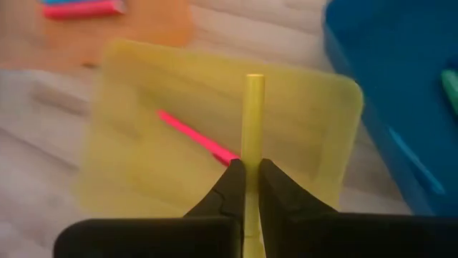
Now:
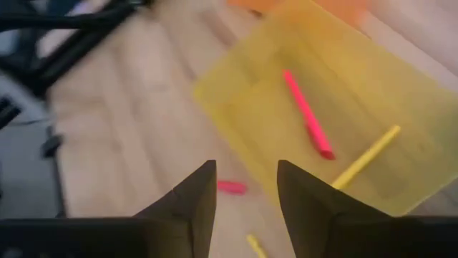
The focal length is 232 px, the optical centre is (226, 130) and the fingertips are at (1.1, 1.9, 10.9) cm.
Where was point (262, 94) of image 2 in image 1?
[154, 145]
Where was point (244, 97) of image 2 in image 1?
[140, 158]
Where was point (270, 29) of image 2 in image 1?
[115, 77]
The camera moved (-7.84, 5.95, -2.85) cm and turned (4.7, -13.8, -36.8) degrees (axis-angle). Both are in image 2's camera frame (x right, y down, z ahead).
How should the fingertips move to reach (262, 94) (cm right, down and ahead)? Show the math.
Same point in image 1: (154, 145)
Lens distortion: small
Corrected for the turn = (154, 145) rotated by (-4.7, 13.8, 36.8) degrees = (208, 135)
Disparity in x = 208 - 262 = -54 px
Pixels from centre = 208 - 226 = -18 px
Depth = (focal length * move right - pixels from centre * move ahead) / disparity = (232 * (-7.84) - (-18) * (-2.85)) / (-54) = (-1818.88 - 51.3) / (-54) = -1870.18 / (-54) = 34.6 cm
Right of the camera = (x - centre x) * depth / focal length = (262 - 226) * 34.6 / 232 = 5.4 cm
Down from the camera = (y - centre y) * depth / focal length = (94 - 130) * 34.6 / 232 = -5.4 cm
From the fingertips = (right, down, depth) - fingertips = (5.4, -5.4, 34.6) - (1.1, 1.9, 10.9) = (4.3, -7.3, 23.7) cm
Would the fingertips close on that exact spot? no
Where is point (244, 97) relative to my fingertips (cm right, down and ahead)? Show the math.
Same point in image 1: (140, 158)
Lens distortion: small
Corrected for the turn = (140, 158) rotated by (-4.7, 13.8, 36.8) degrees = (190, 137)
Disparity in x = 190 - 244 = -54 px
Pixels from centre = 190 - 226 = -36 px
Depth = (focal length * move right - pixels from centre * move ahead) / disparity = (232 * (-7.84) - (-36) * (-2.85)) / (-54) = (-1818.88 - 102.6) / (-54) = -1921.48 / (-54) = 35.6 cm
Right of the camera = (x - centre x) * depth / focal length = (244 - 226) * 35.6 / 232 = 2.8 cm
Down from the camera = (y - centre y) * depth / focal length = (97 - 130) * 35.6 / 232 = -5.1 cm
From the fingertips = (right, down, depth) - fingertips = (2.8, -5.1, 35.6) - (1.1, 1.9, 10.9) = (1.7, -7.0, 24.7) cm
Would the fingertips close on that exact spot? no
